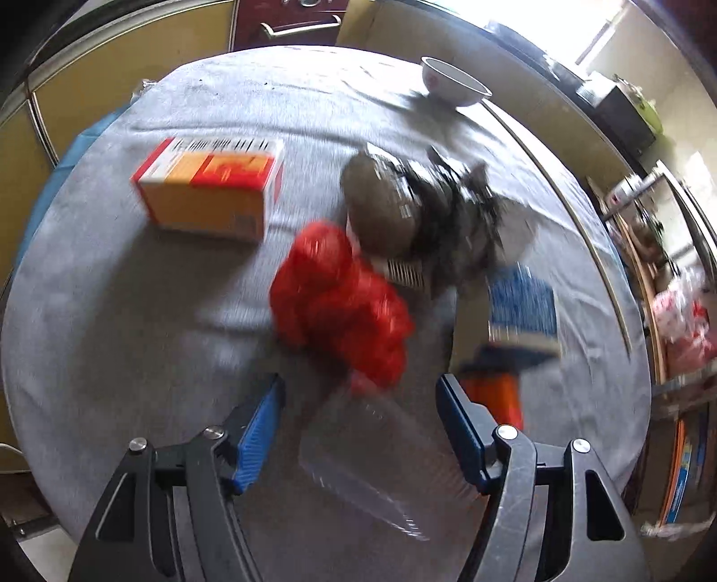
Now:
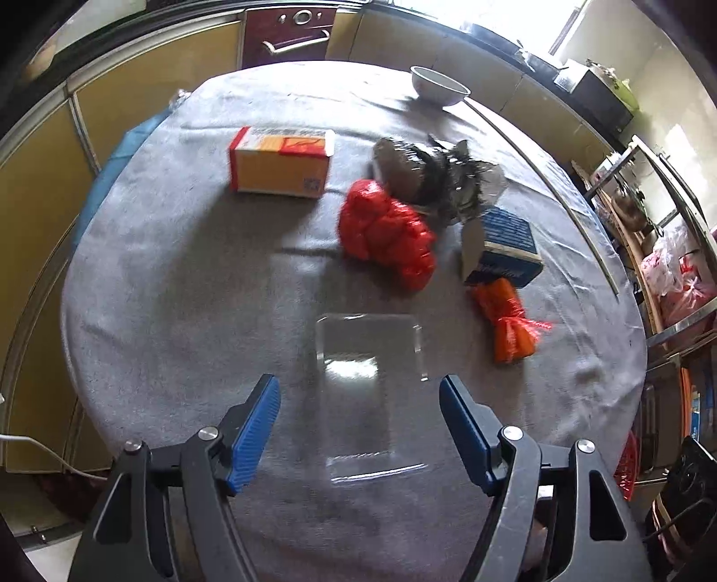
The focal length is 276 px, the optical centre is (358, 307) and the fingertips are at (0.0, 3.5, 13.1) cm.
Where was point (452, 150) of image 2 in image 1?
[465, 177]
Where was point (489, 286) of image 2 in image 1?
[481, 384]
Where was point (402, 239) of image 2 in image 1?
[356, 330]
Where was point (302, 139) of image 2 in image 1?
[230, 159]
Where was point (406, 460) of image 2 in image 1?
out of view
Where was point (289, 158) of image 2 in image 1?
[205, 191]
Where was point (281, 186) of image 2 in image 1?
[208, 224]
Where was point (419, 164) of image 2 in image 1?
[411, 198]
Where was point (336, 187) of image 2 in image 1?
[288, 220]
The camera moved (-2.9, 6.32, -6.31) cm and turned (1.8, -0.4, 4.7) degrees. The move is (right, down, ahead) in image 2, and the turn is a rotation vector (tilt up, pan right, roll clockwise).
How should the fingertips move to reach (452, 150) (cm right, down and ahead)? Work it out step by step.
Match in image 1: (465, 177)
Lens distortion: too large to triangulate
Estimated depth ≈ 20.7 cm
Right of the camera ≈ 8.5 cm
Down from the camera ≈ -14.1 cm
Offset = (right, down, depth) − fingertips = (8.5, -14.1, 20.7) − (0.0, 3.5, 13.1) = (8.5, -17.6, 7.6) cm
Is that point where the fingertips would close? no
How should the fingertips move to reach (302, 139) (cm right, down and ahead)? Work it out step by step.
Match in image 1: (230, 159)
Lens distortion: too large to triangulate
Estimated depth ≈ 18.6 cm
Right of the camera ≈ -4.4 cm
Down from the camera ≈ -13.3 cm
Offset = (right, down, depth) − fingertips = (-4.4, -13.3, 18.6) − (0.0, 3.5, 13.1) = (-4.4, -16.8, 5.5) cm
Is that point where the fingertips would close? no
